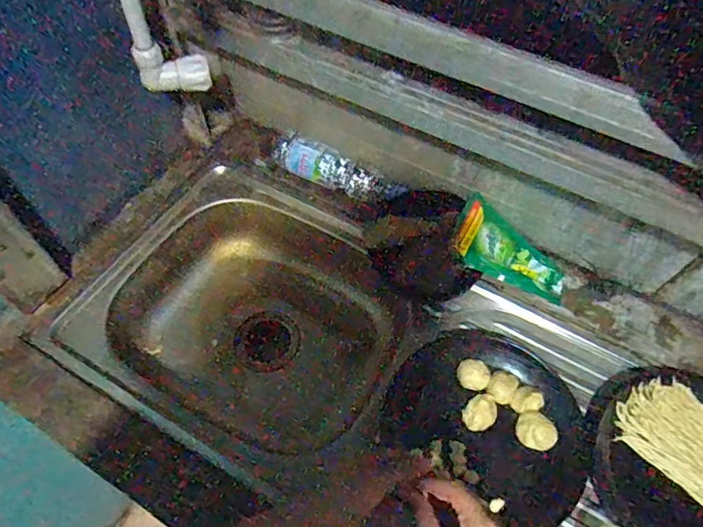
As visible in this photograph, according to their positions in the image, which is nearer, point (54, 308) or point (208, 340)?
point (54, 308)

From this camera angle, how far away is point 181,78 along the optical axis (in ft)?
2.25

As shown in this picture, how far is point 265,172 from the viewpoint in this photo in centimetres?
89.0

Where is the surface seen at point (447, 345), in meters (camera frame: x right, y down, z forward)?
(0.137, 0.116, 0.718)

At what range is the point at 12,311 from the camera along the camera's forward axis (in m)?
0.69

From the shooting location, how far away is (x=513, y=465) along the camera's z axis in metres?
0.62

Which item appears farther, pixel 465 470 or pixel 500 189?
pixel 500 189

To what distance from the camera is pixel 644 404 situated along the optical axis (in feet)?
2.18

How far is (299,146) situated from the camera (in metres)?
0.85

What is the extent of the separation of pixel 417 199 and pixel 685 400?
457 mm

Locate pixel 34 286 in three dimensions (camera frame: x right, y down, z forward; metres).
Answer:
(-0.444, 0.032, 0.708)

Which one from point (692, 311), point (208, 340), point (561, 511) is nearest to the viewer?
point (561, 511)

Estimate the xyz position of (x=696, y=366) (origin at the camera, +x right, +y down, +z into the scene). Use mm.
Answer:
(483, 144, 708)

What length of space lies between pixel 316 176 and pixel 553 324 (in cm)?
43.7

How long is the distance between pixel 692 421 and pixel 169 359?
0.76 meters

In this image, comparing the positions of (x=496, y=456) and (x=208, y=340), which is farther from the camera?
(x=208, y=340)

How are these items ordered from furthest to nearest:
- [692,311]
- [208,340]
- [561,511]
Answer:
[208,340] > [692,311] > [561,511]

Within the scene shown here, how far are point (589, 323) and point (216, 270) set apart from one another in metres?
0.61

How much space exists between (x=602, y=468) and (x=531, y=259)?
30.0cm

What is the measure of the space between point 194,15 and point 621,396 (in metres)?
0.75

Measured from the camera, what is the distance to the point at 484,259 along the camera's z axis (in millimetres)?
733

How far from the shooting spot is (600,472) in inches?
24.71

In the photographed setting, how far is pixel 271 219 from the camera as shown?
2.934ft
